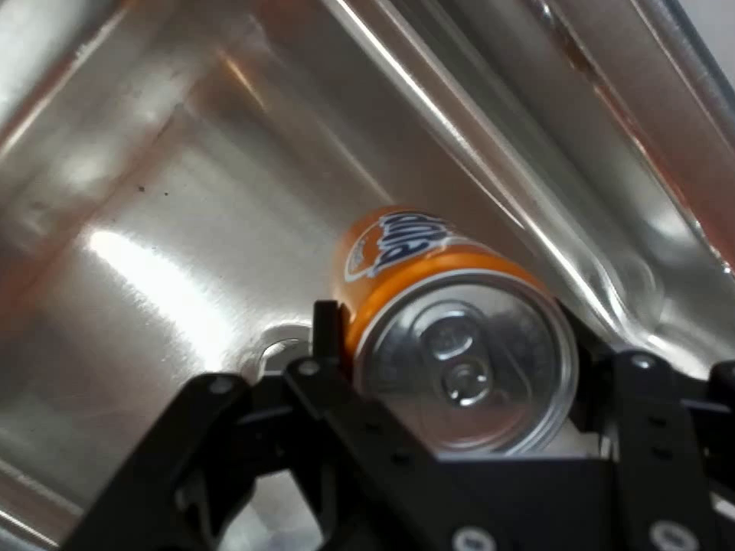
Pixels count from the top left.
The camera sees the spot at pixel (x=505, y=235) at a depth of 325 millimetres.
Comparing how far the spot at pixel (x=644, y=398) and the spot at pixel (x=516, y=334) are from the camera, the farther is the spot at pixel (x=516, y=334).
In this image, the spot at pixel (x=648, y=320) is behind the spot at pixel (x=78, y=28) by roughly 162 millimetres.
